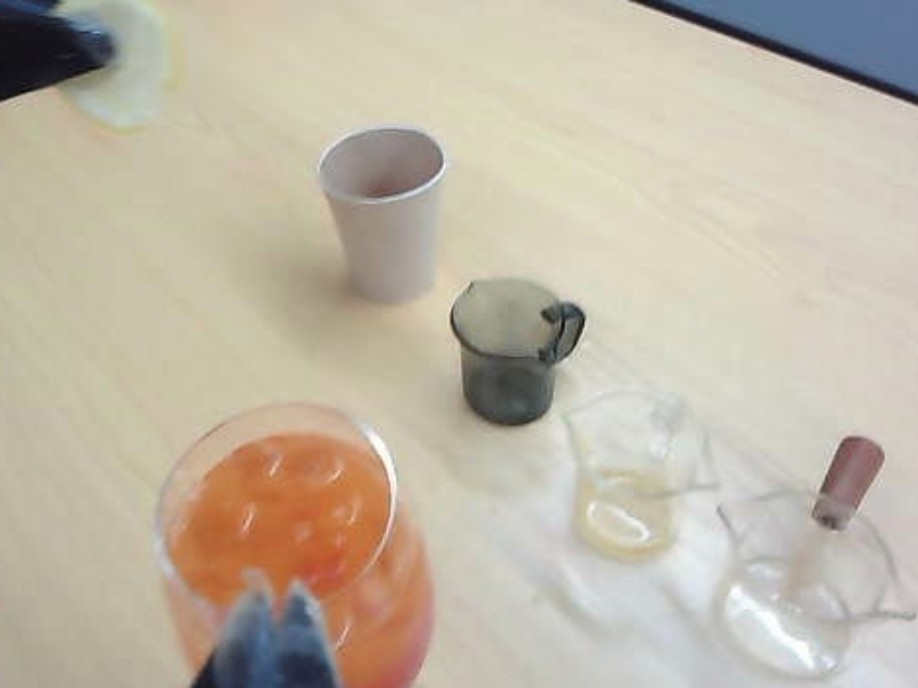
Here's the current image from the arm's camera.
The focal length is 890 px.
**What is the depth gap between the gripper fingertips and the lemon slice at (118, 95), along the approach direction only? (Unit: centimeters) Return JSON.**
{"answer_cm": 21.6}

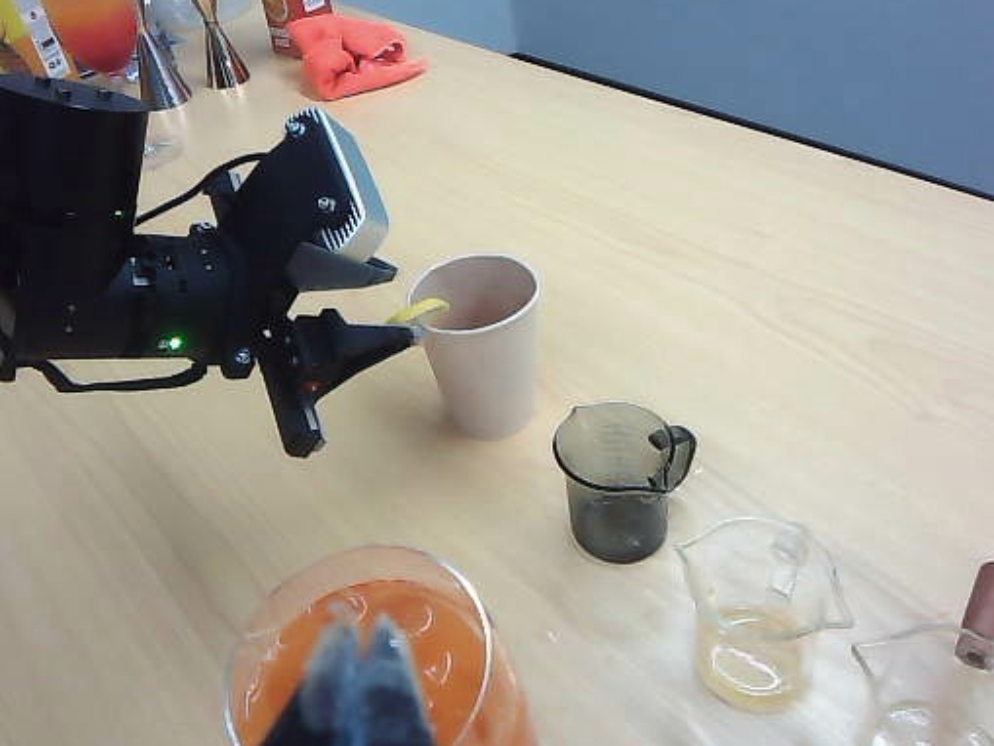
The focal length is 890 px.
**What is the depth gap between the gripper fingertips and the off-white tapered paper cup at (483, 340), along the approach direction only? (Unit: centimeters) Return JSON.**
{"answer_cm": 33.9}

